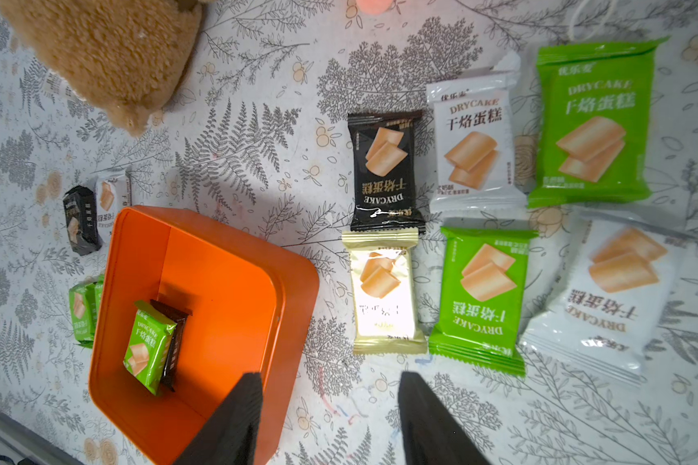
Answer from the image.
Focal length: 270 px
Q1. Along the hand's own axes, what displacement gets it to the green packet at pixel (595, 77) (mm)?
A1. 142 mm to the right, 91 mm up and 105 mm forward

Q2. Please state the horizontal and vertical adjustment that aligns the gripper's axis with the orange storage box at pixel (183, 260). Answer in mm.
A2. 158 mm to the left and 68 mm down

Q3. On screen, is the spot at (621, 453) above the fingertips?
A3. no

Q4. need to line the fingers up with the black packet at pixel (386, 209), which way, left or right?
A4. right

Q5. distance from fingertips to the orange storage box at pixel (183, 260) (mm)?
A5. 251 mm

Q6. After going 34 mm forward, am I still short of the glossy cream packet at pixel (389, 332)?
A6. yes

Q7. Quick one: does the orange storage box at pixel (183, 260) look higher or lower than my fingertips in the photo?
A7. higher

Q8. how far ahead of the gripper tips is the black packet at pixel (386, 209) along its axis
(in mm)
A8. 116 mm

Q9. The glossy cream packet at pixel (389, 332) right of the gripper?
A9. yes

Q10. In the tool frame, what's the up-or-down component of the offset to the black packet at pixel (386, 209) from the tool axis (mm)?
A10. 15 mm up

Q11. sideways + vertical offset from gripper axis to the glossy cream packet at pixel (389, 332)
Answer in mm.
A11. 41 mm to the right and 58 mm down

